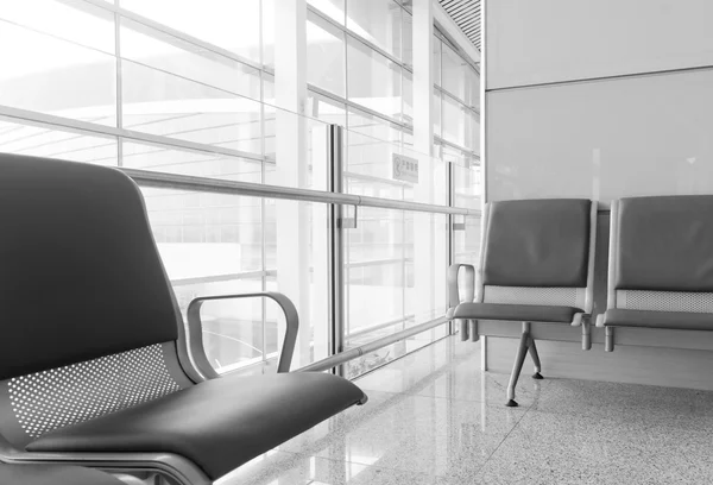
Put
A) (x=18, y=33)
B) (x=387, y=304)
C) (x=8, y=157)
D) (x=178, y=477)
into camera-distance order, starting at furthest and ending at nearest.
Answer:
(x=387, y=304) > (x=18, y=33) > (x=8, y=157) > (x=178, y=477)

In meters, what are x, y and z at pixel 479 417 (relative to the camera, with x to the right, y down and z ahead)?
(0.54, 0.76, 2.79)

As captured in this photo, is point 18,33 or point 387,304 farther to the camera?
point 387,304

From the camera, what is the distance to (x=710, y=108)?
3.21 m

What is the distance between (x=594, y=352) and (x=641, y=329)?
2.59 ft

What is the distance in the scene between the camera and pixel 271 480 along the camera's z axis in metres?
2.06

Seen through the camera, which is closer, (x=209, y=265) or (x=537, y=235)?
(x=537, y=235)

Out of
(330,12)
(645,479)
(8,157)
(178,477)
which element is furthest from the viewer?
(330,12)

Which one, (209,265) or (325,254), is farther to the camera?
(209,265)

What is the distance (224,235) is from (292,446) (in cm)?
228

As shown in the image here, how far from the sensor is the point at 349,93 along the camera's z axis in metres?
8.98

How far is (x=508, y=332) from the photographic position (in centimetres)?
309

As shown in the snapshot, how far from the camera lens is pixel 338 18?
28.2 ft

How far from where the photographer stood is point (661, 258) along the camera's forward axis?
3.00 meters

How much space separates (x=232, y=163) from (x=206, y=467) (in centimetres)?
511

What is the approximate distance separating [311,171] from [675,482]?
6.91 ft

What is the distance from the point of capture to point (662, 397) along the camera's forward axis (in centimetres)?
314

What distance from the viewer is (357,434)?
2.55 metres

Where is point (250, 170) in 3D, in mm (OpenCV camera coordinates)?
(-964, -652, 5805)

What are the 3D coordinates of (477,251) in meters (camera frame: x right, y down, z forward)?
(1.06, 0.08, 5.64)

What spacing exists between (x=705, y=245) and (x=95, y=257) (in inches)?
104

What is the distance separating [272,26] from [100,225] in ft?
20.5

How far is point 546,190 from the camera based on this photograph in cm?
360
